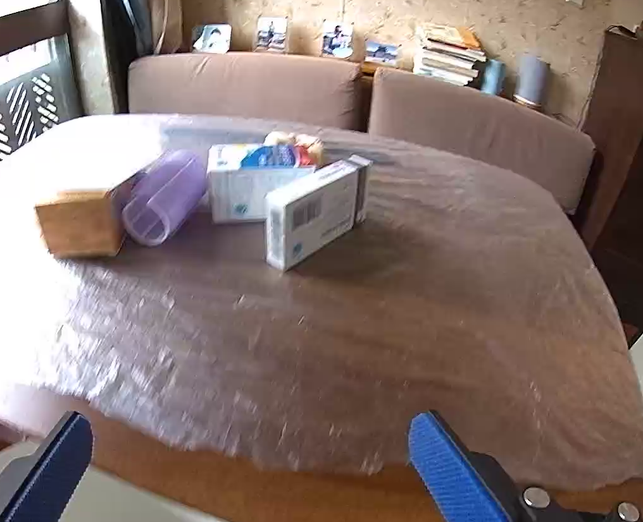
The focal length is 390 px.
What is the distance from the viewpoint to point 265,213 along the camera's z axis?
0.30 metres

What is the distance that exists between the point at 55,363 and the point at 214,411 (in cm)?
10.0

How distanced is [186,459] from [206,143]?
1.155 feet

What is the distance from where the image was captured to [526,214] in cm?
37.8

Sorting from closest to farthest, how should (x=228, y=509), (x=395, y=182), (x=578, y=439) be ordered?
1. (x=228, y=509)
2. (x=578, y=439)
3. (x=395, y=182)

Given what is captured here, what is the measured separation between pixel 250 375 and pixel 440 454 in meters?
0.12

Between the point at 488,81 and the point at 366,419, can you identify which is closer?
the point at 366,419

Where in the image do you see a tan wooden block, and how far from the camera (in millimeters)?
(77, 224), 227 millimeters

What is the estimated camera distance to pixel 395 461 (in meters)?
0.17

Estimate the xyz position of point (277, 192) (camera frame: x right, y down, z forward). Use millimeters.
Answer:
(-27, -43, 241)

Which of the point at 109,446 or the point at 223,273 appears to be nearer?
the point at 109,446

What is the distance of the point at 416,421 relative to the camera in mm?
109

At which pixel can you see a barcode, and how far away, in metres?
[313,211], 0.255 metres

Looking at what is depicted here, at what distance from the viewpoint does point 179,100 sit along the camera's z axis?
1427 millimetres

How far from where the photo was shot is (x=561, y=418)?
192 mm

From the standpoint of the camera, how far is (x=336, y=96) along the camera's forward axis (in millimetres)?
1355

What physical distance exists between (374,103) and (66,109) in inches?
51.72

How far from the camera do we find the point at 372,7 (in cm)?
141.3

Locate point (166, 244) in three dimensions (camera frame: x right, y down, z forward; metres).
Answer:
(-0.112, -0.014, 0.268)
